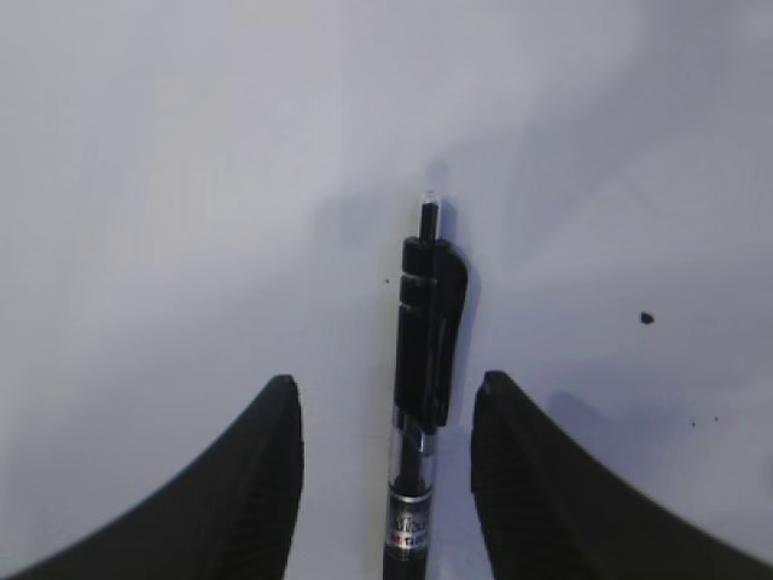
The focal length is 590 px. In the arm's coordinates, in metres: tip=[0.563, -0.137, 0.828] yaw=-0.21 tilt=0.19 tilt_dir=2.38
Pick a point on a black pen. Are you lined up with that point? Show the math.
Black pen: at (424, 363)
Where the gripper would land: (397, 337)
Error right in the image ≈ 0.006 m
Error up in the image ≈ -0.006 m
Image right, in the arm's axes = (cos(yaw), sin(yaw)) = (cos(-0.21), sin(-0.21)) = (0.978, -0.208)
Image up, in the arm's axes = (-sin(yaw), cos(yaw)) = (0.208, 0.978)
Move = error right · image right + error up · image up = 0.006 · (0.978, -0.208) + (-0.006) · (0.208, 0.978) = (0.005, -0.007) m
Goal = tip + move = (0.563, -0.137) + (0.005, -0.007) = (0.568, -0.144) m
Length of the move = √(0.005² + (-0.007)²) = 0.009 m
Lined up (within 0.02 m)? 0.009 < 0.02, so yes
